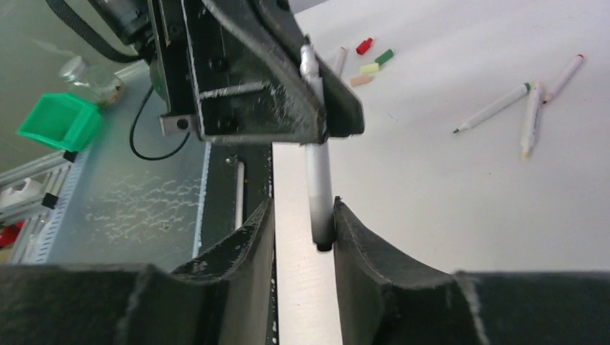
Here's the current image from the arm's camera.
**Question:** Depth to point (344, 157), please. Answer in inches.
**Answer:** 17.6 inches

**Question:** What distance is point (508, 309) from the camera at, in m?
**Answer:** 0.033 meters

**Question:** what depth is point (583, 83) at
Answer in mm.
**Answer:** 375 millimeters

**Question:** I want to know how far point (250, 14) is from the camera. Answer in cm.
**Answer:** 13.4 centimeters

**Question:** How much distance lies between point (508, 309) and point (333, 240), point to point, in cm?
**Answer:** 10.2 centimeters

